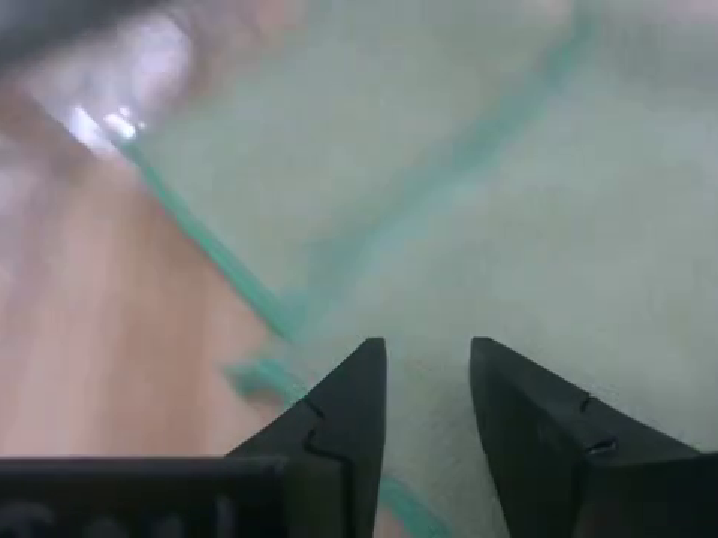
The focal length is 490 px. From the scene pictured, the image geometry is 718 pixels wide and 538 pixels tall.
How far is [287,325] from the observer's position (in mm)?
172

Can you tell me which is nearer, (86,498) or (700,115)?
(86,498)

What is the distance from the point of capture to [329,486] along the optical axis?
0.047 metres

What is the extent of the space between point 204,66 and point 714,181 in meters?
0.290

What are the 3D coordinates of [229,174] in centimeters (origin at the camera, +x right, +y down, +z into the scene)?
(-6.2, -4.6, 23.6)

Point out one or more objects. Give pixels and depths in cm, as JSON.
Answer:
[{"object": "folded light green microfiber towel", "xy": [649, 224], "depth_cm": 14.3}]

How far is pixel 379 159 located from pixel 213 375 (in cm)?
10.8

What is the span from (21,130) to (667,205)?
0.408 m

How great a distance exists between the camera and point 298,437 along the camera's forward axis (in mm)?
62

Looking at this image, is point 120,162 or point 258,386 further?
point 120,162

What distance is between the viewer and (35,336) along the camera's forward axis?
218 millimetres

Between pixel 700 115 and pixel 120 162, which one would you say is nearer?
pixel 700 115

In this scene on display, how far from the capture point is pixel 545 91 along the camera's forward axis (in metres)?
0.191

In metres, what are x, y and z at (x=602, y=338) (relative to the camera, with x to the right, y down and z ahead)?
(0.067, 0.019, 0.129)

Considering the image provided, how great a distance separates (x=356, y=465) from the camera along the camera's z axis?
0.062 meters

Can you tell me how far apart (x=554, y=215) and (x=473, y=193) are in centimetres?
3.1

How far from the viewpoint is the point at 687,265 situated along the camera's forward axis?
0.132 meters

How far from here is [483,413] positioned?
0.094m
